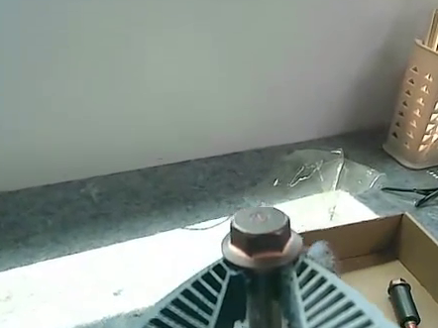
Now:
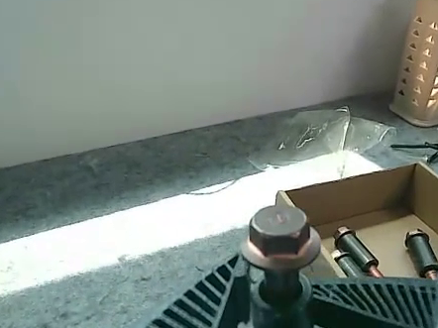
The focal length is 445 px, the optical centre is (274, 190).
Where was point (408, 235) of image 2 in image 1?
[391, 284]
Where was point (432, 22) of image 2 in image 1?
[427, 73]
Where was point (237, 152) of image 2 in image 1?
[233, 186]
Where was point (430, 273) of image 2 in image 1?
[410, 323]
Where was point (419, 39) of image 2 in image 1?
[414, 87]
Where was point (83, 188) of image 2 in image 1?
[83, 217]
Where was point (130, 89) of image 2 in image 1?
[134, 122]
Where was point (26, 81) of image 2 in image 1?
[34, 112]
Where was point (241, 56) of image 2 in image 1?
[242, 94]
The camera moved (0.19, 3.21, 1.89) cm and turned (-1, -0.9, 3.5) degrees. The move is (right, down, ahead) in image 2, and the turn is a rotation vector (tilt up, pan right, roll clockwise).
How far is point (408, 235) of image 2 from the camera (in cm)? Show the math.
Same point in image 1: (391, 284)
Lens distortion: small
With the camera's turn undone = (391, 284) rotated by (1, 0.9, -3.5) degrees = (403, 269)
Shift in y = 269 − 235 = 34 px
Pixels from centre = 269 − 190 = 79 px
Depth = (focal length × move down − pixels from centre × move ahead) / shift = (445 × 3.21 − 79 × 1.89) / 34 = (1428.45 − 149.31) / 34 = 1279.14 / 34 = 37.6 cm
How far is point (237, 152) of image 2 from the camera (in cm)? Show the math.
Same point in image 1: (233, 186)
Lens distortion: small
With the camera's turn undone = (233, 186) rotated by (1, 0.9, -3.5) degrees = (240, 181)
Shift in y = 181 − 152 = 29 px
Pixels from centre = 181 − 190 = -9 px
Depth = (focal length × move down − pixels from centre × move ahead) / shift = (445 × 3.21 − (-9) × 1.89) / 29 = (1428.45 − (-17.01)) / 29 = 1445.46 / 29 = 49.8 cm
